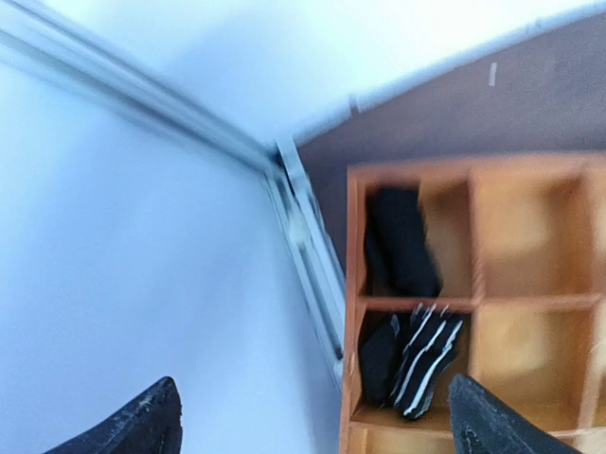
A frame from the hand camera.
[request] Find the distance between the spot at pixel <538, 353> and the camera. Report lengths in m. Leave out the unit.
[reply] 0.184
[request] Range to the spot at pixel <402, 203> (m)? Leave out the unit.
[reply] 0.213
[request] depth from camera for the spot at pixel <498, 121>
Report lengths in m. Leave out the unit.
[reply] 0.227
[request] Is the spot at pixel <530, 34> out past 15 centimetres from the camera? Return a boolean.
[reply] True
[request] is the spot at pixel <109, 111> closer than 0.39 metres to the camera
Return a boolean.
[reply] True
